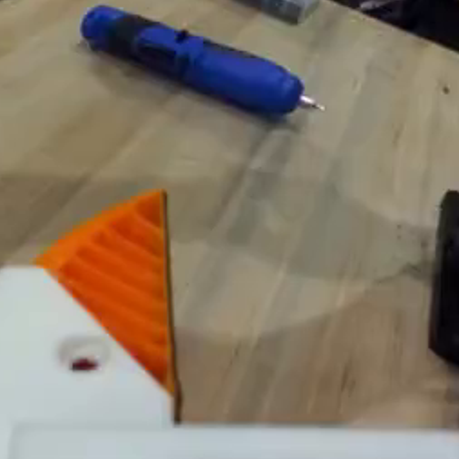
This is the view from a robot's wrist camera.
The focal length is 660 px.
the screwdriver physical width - 4.5 centimeters.
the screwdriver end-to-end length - 22.8 centimeters.
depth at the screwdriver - 57.3 centimeters.
